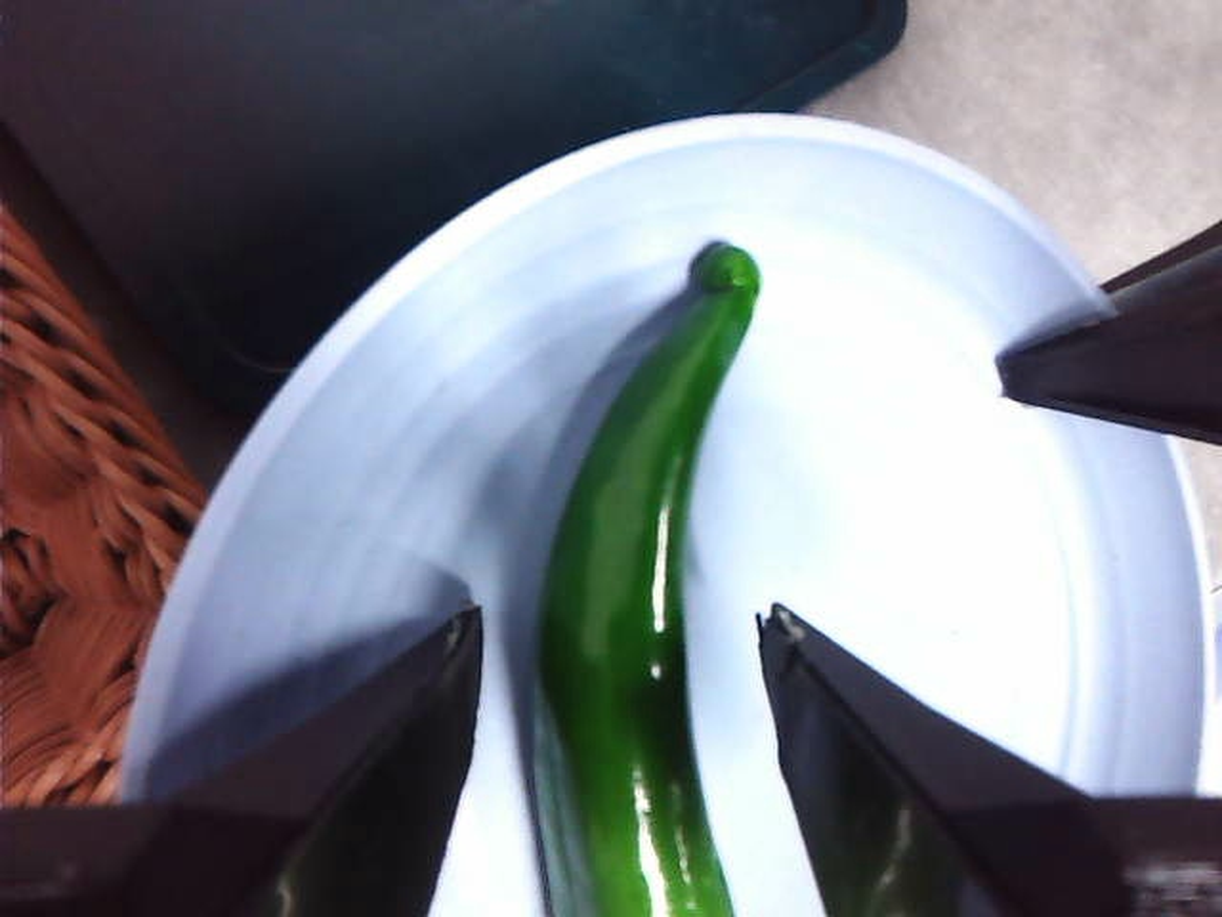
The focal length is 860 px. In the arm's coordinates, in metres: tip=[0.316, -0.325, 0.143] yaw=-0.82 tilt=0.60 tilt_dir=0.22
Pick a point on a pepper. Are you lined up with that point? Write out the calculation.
Pepper: at (631, 610)
Going straight down, the gripper lands at: (632, 668)
Gap right in the picture ≈ 0.000 m
Gap up in the picture ≈ 0.008 m
Picture right, in the arm's axes = (cos(yaw), sin(yaw)) = (cos(-0.82), sin(-0.82)) = (0.682, -0.731)
Picture up, in the arm's axes = (-sin(yaw), cos(yaw)) = (0.731, 0.682)
Move = gap right * picture right + gap up * picture up = 0.000 * (0.682, -0.731) + 0.008 * (0.731, 0.682) = (0.006, 0.005) m
Target = tip + move = (0.316, -0.325) + (0.006, 0.005) = (0.322, -0.320) m
Distance to move = sqrt(0.006^2 + 0.005^2) = 0.008 m
Lined up (within 0.02 m)? 0.008 < 0.02, so yes
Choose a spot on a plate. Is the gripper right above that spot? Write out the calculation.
Plate: at (915, 497)
Going straight down, the gripper lands at: (632, 668)
Gap right in the picture ≈ 0.075 m
Gap up in the picture ≈ 0.029 m
Picture right, in the arm's axes = (cos(yaw), sin(yaw)) = (cos(-0.82), sin(-0.82)) = (0.682, -0.731)
Picture up, in the arm's axes = (-sin(yaw), cos(yaw)) = (0.731, 0.682)
Move = gap right * picture right + gap up * picture up = 0.075 * (0.682, -0.731) + 0.029 * (0.731, 0.682) = (0.072, -0.035) m
Target = tip + move = (0.316, -0.325) + (0.072, -0.035) = (0.388, -0.360) m
Distance to move = sqrt(0.072^2 + (-0.035)^2) = 0.080 m
Lined up (within 0.02 m)? 0.080 >= 0.02, so no
